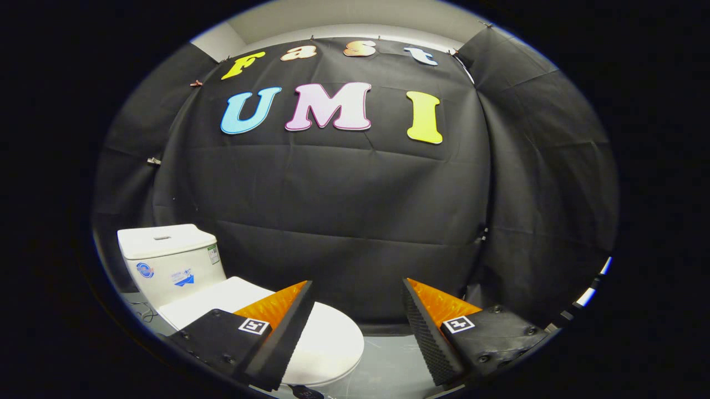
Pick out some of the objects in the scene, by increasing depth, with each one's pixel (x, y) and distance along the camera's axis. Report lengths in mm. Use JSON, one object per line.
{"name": "blue letter U", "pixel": [231, 123], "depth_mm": 645}
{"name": "pink letter M", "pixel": [350, 98], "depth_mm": 676}
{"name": "yellow letter I", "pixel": [424, 127], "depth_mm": 694}

